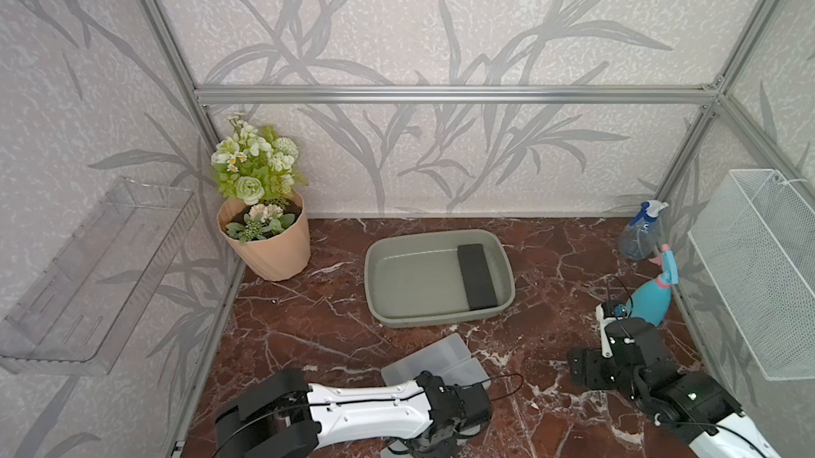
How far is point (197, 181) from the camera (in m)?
1.019
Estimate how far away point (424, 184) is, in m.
1.191
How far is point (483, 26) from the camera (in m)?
0.877
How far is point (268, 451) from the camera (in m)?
0.430
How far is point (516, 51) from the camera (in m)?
0.914
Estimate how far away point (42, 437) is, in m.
0.620
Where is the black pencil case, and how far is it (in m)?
(476, 274), 1.093 m
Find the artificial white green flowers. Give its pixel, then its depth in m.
(254, 170), 0.924 m
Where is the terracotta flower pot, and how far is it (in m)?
(277, 257), 0.979 m
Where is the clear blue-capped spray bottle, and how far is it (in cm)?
(637, 241), 116.4 cm
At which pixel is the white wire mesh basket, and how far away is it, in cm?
(807, 312), 61.9 cm
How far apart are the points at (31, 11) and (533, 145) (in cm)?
97.9
